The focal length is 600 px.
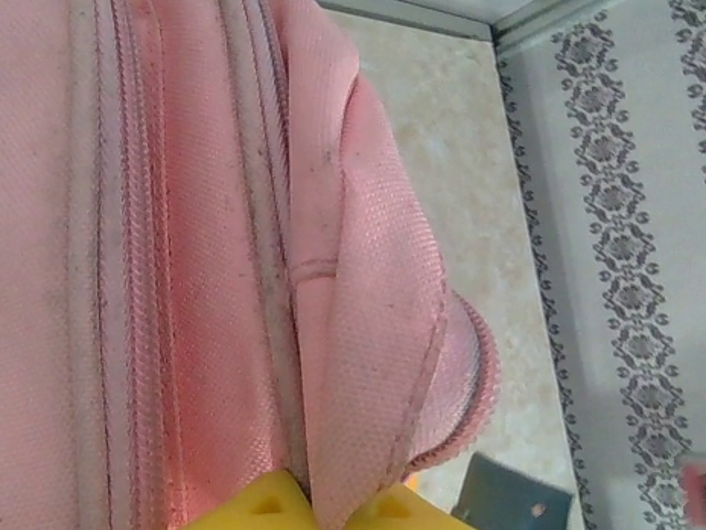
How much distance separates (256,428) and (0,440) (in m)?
0.048

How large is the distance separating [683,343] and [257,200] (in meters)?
0.700

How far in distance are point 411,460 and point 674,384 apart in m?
0.719

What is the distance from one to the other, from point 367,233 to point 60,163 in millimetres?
65

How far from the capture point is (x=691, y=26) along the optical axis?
0.651m

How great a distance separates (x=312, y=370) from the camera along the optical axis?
0.296ft

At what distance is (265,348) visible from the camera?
102mm

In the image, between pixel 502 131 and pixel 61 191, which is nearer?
pixel 61 191

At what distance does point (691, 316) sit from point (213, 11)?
0.693 m

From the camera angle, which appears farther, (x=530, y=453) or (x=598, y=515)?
(x=598, y=515)

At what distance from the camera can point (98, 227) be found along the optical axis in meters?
0.109

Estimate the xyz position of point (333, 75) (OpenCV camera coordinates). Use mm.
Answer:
(-3, -34, 108)

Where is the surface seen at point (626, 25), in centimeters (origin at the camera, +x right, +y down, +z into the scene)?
(30.7, -26.9, 69.7)

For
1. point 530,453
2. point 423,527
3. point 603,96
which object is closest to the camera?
point 423,527

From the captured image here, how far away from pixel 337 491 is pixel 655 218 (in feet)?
2.334

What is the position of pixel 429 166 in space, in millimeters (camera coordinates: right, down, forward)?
(78, -99, 621)

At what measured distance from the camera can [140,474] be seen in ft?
0.324

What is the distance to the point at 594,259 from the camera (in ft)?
2.450

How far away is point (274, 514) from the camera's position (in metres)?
0.078

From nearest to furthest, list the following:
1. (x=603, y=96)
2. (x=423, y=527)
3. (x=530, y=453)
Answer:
(x=423, y=527) → (x=530, y=453) → (x=603, y=96)

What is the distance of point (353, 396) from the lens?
3.17 inches

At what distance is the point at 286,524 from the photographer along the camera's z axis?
0.243 ft
